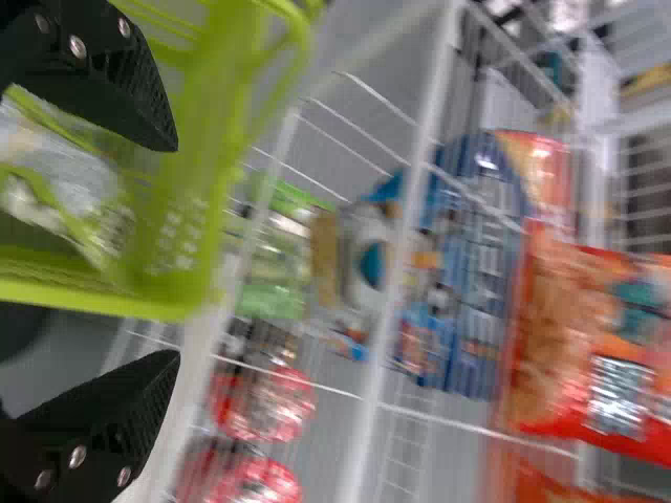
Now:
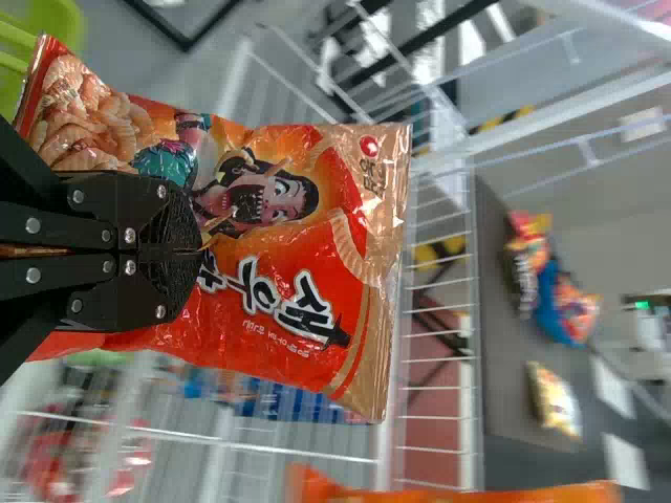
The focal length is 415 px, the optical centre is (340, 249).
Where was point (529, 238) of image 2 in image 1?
out of view
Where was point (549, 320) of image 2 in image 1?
out of view
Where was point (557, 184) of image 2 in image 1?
out of view
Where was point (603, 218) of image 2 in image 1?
out of view
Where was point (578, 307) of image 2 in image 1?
out of view
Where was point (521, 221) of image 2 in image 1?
out of view
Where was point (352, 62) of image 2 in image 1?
[485, 10]
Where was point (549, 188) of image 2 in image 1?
out of view
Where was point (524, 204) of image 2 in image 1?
out of view
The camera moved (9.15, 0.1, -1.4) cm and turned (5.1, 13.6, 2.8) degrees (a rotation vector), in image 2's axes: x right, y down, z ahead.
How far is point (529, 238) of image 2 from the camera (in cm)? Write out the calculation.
Same point in image 1: out of view, so can't triangulate
Depth by eye ≈ 135.8 cm
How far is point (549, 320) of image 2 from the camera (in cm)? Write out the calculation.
Same point in image 1: out of view, so can't triangulate
Depth by eye ≈ 138.4 cm
